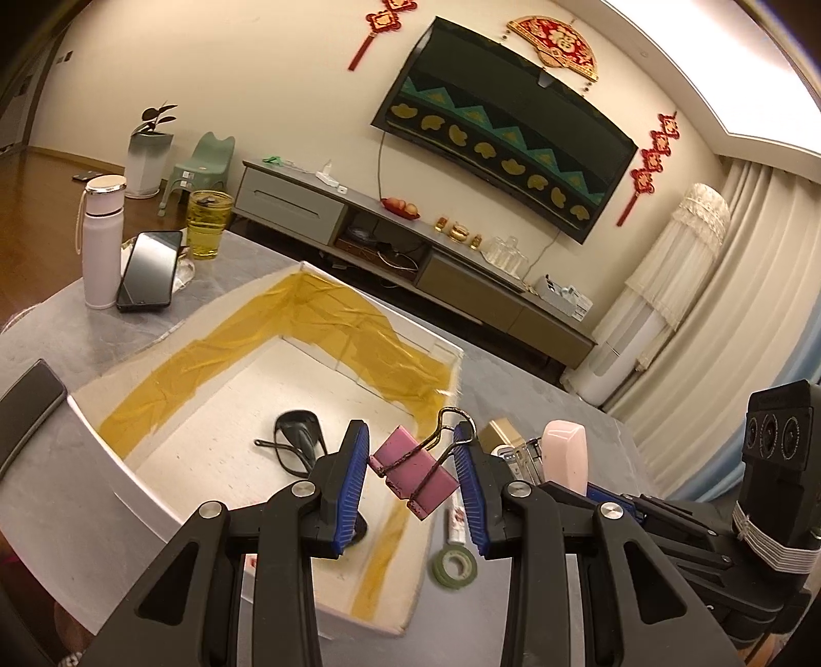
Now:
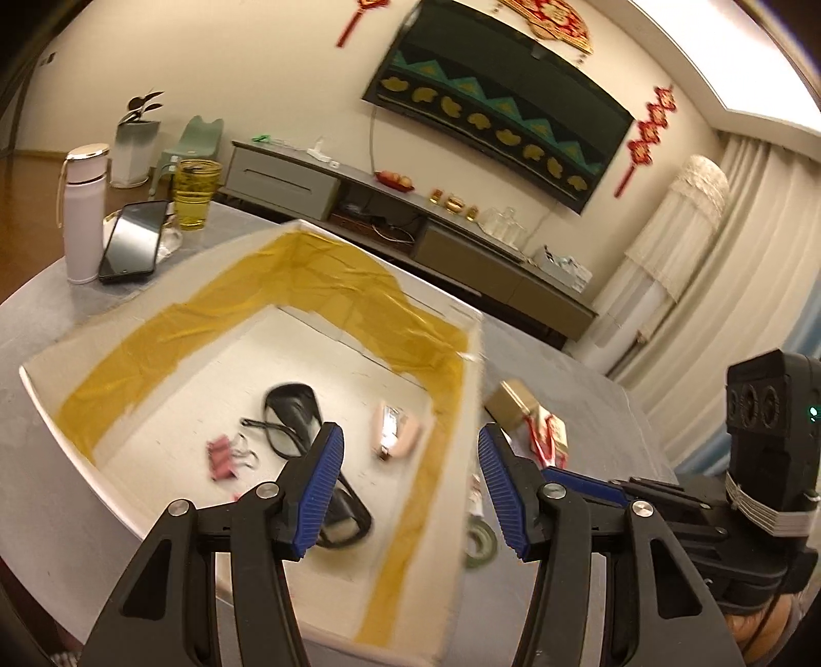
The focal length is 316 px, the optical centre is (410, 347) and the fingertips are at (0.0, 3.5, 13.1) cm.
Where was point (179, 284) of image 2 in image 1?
[200, 324]
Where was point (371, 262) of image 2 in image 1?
[366, 304]
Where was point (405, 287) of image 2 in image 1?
[395, 326]
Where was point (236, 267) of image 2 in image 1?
[247, 306]
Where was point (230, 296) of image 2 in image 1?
[241, 330]
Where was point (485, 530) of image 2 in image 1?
[466, 555]
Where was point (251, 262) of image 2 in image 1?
[259, 301]
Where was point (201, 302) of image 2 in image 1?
[217, 337]
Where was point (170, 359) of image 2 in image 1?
[190, 387]
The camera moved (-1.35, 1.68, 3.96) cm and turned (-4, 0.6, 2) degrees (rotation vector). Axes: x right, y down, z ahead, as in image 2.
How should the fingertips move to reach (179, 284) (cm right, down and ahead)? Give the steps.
Same point in image 1: (200, 324)
Lens distortion: too large to triangulate
Estimated depth ≈ 18.4 cm
Right of the camera ≈ -17.0 cm
Down from the camera ≈ -4.6 cm
From the fingertips = (right, down, depth) - fingertips = (-17.0, -4.6, 18.4) - (0.0, 3.5, 13.1) = (-17.0, -8.1, 5.3) cm
Is that point where the fingertips would close? no
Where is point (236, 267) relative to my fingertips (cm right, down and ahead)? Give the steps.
Same point in image 1: (247, 306)
Lens distortion: too large to triangulate
Estimated depth ≈ 24.8 cm
Right of the camera ≈ -15.7 cm
Down from the camera ≈ -7.2 cm
From the fingertips = (right, down, depth) - fingertips = (-15.7, -7.2, 24.8) - (0.0, 3.5, 13.1) = (-15.7, -10.7, 11.7) cm
Is that point where the fingertips would close? no
